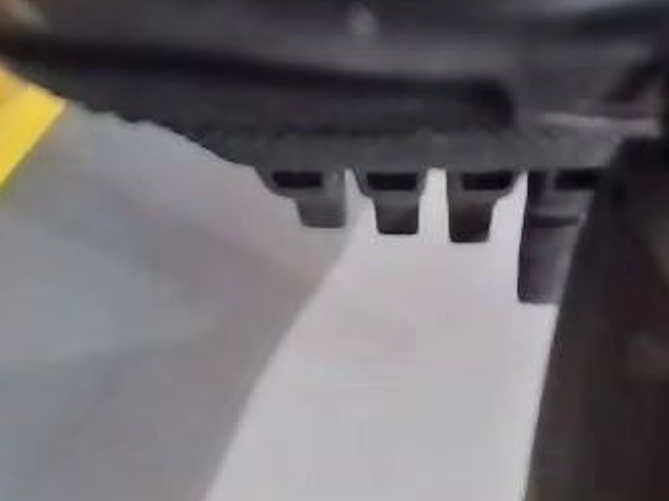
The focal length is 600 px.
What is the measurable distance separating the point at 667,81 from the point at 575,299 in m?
0.023

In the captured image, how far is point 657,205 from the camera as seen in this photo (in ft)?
0.167

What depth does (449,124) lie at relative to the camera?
6.0 cm

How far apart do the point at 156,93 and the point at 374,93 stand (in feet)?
0.068

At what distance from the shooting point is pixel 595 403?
0.056 meters

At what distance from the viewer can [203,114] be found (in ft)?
0.213

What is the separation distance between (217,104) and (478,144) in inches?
1.09

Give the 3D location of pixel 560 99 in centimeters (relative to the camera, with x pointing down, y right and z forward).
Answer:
(-1.4, 2.1, 5.5)

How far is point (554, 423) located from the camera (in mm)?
62

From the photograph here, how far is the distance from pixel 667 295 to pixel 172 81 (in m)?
0.049

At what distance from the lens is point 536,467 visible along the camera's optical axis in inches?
2.57

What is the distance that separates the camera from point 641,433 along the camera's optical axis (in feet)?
0.164

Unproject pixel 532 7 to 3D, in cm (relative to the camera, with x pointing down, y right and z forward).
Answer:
(-2.0, 1.6, 4.9)

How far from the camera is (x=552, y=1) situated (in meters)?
0.048

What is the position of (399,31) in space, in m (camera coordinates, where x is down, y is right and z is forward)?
(-0.019, 0.006, 0.053)

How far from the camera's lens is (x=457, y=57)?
0.053 metres
